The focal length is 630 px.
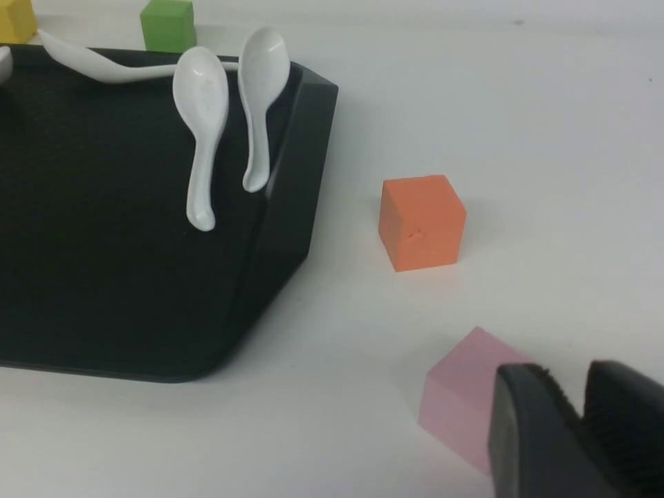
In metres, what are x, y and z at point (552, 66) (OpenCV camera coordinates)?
(0.181, -0.150, 0.527)

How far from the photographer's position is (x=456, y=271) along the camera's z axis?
0.344 meters

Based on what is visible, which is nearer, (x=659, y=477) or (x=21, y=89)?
(x=659, y=477)

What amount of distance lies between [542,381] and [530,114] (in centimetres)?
40.3

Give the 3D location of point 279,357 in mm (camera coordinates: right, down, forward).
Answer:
(-25, 52, 298)

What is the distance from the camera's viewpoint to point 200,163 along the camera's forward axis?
0.383m

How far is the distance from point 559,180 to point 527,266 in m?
0.089

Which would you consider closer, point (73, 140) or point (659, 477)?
point (659, 477)

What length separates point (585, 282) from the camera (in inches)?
13.26

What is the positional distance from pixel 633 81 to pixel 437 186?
0.878ft

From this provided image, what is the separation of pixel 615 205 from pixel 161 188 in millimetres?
275

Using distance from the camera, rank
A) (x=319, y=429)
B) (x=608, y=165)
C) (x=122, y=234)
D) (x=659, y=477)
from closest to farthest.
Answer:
(x=659, y=477) < (x=319, y=429) < (x=122, y=234) < (x=608, y=165)

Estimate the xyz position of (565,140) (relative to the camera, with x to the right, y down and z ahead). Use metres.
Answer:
(0.161, -0.075, 0.442)

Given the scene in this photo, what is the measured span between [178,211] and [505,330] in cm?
19.3

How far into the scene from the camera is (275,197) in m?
0.362

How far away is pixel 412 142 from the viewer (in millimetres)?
443

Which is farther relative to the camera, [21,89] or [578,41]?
[578,41]

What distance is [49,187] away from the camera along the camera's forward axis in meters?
0.374

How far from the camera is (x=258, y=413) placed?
0.901ft

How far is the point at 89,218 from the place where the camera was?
356mm

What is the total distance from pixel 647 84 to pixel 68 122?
43.5cm

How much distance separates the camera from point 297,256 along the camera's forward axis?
330 mm

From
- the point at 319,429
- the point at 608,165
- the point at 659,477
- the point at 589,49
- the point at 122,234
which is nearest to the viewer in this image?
the point at 659,477
